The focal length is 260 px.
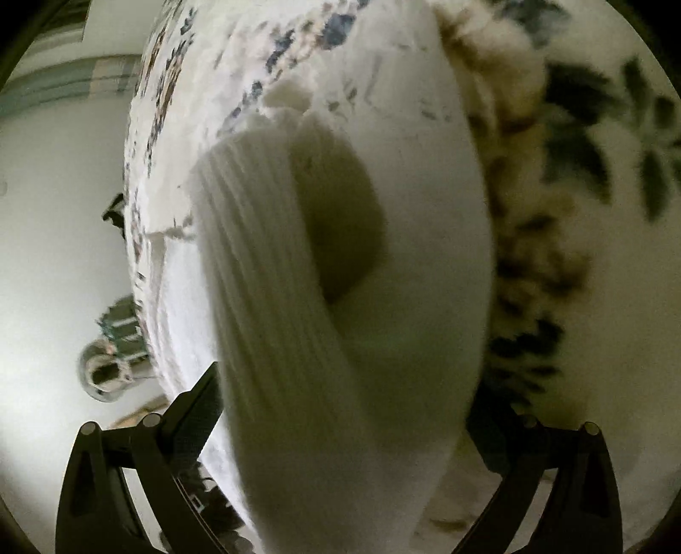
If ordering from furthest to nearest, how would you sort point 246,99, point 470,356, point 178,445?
point 246,99 > point 470,356 > point 178,445

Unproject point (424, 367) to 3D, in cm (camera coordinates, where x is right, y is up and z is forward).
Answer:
(3.2, -2.9, 9.0)

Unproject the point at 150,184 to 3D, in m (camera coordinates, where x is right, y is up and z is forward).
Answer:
(-0.307, 0.169, 0.327)

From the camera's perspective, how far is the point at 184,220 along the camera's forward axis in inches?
8.90

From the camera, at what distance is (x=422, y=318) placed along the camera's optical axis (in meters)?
0.090

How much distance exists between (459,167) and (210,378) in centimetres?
12.2

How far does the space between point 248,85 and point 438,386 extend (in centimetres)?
20.7

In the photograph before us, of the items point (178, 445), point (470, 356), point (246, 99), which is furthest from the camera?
point (246, 99)

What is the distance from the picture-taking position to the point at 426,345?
90mm

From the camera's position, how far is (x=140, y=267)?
463 mm

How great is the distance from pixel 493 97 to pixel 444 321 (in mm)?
82

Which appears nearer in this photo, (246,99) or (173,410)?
(173,410)

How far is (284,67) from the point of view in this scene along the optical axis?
0.112 m

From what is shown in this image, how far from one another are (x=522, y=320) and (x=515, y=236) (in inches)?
1.12

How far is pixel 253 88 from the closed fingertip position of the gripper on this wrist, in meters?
0.179

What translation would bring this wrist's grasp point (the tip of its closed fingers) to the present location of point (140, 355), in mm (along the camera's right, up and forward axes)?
(-1372, -433, 1275)

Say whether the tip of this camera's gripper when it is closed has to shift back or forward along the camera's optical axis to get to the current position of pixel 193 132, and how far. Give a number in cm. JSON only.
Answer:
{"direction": "forward", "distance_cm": 6.2}

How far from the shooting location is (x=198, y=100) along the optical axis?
0.583ft

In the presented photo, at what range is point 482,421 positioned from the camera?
7.3 cm

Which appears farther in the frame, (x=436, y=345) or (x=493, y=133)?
(x=436, y=345)

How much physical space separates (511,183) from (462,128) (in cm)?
2.4

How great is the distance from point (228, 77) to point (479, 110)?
0.615ft

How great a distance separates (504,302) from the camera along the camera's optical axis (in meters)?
0.078

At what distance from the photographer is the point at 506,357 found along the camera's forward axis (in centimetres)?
8.0

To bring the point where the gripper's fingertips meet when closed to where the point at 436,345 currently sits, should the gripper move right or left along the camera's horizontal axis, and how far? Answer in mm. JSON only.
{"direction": "right", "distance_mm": 34}

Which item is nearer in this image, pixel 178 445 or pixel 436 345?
pixel 178 445

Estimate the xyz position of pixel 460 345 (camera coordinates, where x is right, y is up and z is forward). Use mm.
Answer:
(43, -20, 85)
